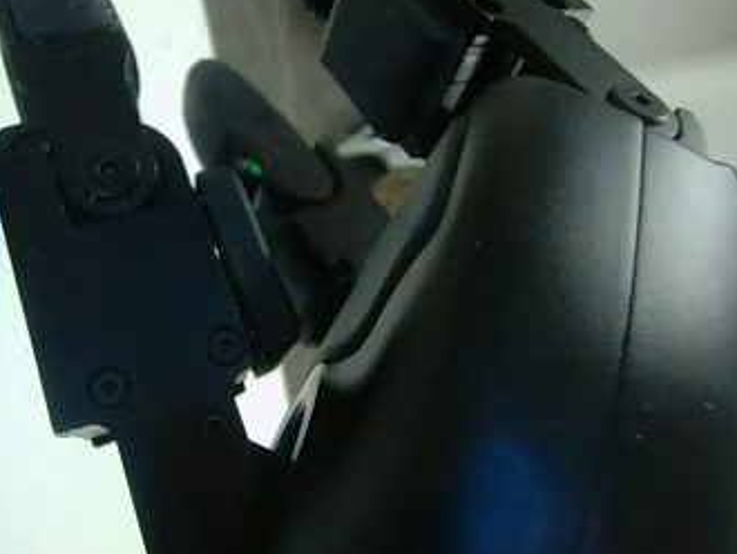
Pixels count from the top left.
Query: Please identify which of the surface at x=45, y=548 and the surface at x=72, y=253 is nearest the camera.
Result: The surface at x=72, y=253
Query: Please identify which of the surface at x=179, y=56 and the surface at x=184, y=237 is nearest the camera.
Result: The surface at x=184, y=237
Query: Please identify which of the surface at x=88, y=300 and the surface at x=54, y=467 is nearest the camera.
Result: The surface at x=88, y=300
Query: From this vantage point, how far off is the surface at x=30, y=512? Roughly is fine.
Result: Approximately 35 cm
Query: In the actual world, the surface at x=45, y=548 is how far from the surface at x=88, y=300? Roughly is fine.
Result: Approximately 36 cm
